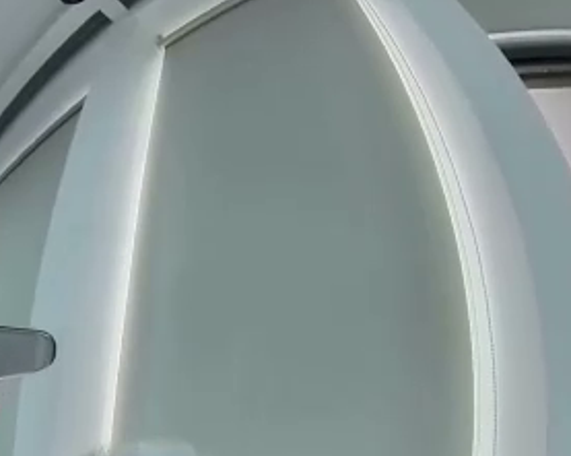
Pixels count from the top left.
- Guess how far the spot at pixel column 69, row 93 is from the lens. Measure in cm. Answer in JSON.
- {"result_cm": 139.3}
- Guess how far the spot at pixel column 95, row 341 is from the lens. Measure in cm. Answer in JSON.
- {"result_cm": 62.0}
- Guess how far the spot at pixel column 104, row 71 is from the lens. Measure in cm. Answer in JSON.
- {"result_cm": 110.7}
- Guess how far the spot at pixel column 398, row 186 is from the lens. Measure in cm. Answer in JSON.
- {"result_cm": 62.4}
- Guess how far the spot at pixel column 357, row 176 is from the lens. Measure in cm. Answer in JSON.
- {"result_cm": 66.6}
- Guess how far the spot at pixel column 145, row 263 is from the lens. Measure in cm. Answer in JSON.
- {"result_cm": 76.8}
